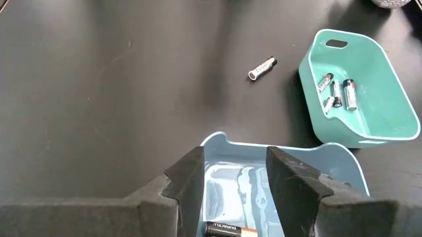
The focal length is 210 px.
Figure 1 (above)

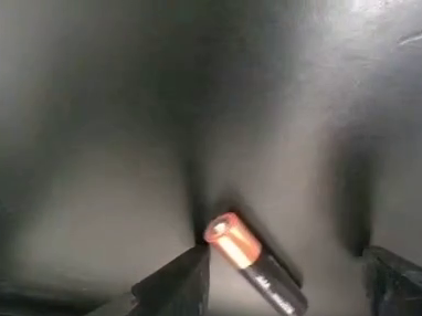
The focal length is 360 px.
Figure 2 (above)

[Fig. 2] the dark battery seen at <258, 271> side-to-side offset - Left 0.008 metres.
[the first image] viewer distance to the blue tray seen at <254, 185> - 0.222 metres.
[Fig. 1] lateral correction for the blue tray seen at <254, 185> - Right 0.033 metres.
